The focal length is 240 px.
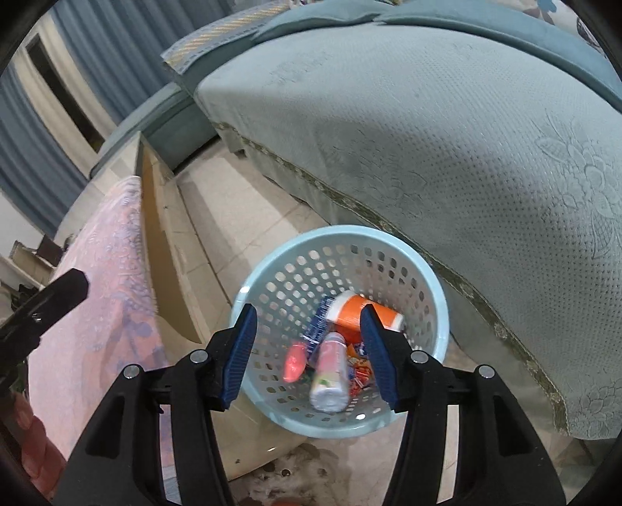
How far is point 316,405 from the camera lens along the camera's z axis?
0.269m

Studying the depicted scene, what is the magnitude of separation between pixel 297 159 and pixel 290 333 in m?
0.338

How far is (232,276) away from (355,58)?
63.1 centimetres

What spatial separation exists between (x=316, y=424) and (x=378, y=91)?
370 millimetres

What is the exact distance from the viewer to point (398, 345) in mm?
89

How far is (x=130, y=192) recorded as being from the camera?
34.4 centimetres

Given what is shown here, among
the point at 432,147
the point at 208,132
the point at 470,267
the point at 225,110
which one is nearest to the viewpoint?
the point at 432,147

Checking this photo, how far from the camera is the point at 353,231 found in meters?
0.325

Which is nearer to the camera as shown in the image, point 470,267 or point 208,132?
point 470,267

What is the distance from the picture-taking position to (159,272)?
0.309 metres

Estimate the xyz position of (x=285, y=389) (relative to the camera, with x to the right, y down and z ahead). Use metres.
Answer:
(-0.035, 0.191, 0.297)

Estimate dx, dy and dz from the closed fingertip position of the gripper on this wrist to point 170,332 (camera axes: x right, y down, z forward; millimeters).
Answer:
(-148, 48, 82)

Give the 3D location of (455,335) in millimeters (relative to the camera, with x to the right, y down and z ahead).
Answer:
(298, 171, 407)

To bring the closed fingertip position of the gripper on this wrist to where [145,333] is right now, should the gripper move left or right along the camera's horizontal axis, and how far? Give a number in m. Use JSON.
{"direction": "left", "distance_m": 0.149}

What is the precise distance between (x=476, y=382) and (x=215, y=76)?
0.931 meters

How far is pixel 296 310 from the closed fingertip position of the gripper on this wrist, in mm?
299

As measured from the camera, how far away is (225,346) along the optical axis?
0.283 ft

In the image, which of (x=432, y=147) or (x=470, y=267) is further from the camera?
(x=470, y=267)

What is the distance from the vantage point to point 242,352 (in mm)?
93

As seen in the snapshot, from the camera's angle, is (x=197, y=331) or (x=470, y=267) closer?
(x=470, y=267)

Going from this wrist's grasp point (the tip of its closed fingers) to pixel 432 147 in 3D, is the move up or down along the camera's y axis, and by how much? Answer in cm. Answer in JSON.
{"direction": "up", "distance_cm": 13.2}

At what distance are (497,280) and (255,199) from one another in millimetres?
771

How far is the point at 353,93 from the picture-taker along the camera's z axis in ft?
0.764

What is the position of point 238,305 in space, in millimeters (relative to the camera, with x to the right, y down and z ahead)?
(-99, 72, 314)

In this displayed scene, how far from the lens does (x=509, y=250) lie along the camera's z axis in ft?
0.557

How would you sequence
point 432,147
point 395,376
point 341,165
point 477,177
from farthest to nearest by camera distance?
point 341,165, point 432,147, point 477,177, point 395,376

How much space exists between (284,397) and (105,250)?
1.075ft
